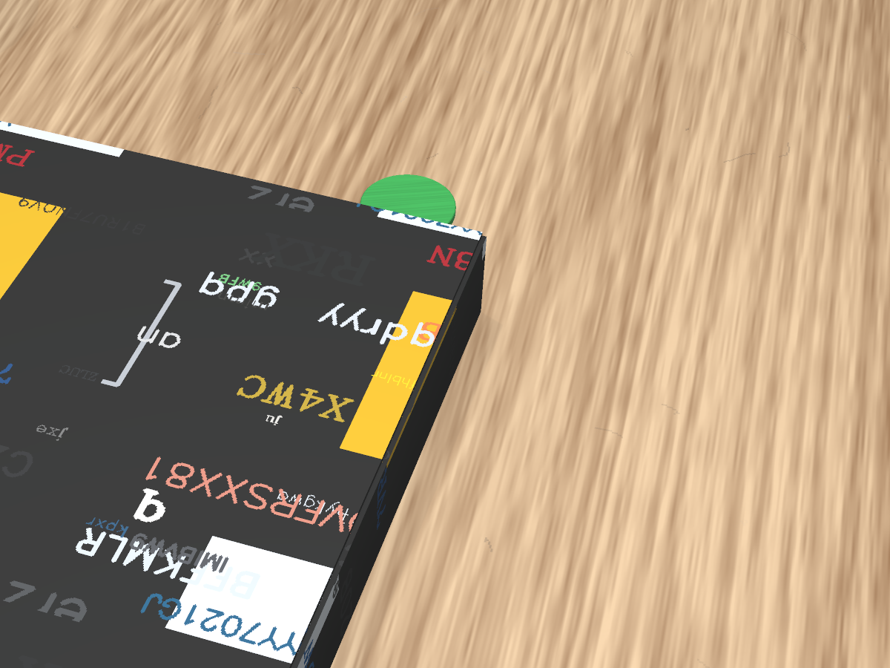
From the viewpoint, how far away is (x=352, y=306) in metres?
0.354

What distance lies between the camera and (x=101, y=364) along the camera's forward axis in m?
0.340

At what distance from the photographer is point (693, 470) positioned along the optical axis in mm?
357

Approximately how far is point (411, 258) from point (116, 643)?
4.34 inches

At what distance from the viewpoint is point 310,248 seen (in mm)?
366

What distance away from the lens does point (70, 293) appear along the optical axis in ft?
1.160

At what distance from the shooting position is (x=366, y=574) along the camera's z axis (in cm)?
33.2

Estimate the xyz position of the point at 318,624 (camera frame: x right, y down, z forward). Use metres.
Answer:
(-0.022, 0.050, 0.301)

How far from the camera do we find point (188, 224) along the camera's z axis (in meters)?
0.370

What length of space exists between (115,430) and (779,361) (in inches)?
5.74

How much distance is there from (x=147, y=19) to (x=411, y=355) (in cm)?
16.4

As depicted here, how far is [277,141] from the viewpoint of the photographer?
1.407ft

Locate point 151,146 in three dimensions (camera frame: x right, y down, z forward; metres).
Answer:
(-0.072, -0.046, 0.425)

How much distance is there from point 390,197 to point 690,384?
87 millimetres

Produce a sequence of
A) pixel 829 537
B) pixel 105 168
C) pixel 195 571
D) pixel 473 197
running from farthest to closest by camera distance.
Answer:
pixel 473 197
pixel 105 168
pixel 829 537
pixel 195 571

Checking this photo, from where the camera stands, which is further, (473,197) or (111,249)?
(473,197)

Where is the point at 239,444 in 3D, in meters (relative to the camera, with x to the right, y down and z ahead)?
(-0.039, 0.021, 0.326)

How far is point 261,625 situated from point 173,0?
0.226 meters

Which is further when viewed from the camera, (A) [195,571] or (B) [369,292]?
(B) [369,292]

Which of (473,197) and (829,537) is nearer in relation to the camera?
(829,537)

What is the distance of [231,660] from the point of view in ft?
0.958

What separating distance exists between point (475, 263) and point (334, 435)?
0.058 meters

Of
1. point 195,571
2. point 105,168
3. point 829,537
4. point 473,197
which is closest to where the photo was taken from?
point 195,571
